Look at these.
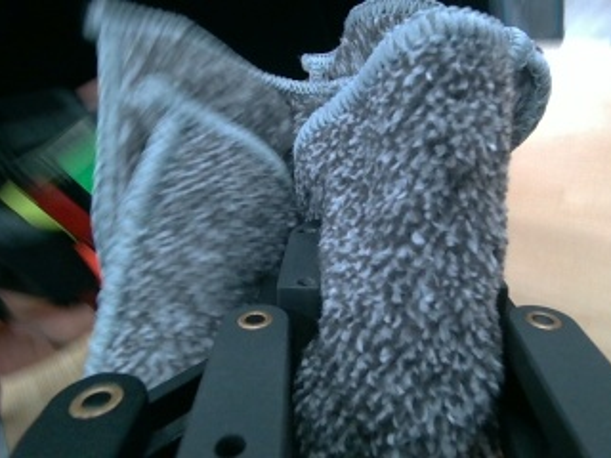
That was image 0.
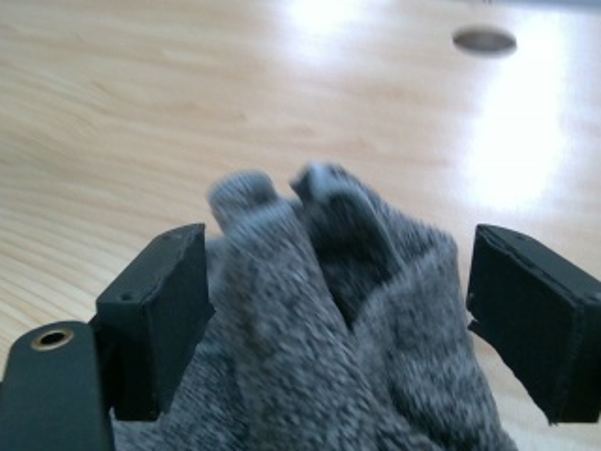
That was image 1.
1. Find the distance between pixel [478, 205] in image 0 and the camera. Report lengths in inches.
2.7 inches
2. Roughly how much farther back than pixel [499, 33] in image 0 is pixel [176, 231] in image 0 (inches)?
1.1 inches
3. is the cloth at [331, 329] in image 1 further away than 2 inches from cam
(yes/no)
yes
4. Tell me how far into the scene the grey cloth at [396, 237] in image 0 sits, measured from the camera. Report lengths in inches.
2.7 inches
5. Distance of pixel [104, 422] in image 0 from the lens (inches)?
2.2 inches
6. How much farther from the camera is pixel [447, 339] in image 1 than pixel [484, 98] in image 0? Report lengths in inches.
1.7 inches
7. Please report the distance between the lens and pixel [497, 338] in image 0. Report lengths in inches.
2.7 inches
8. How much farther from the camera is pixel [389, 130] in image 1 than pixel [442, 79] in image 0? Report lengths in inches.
7.5 inches
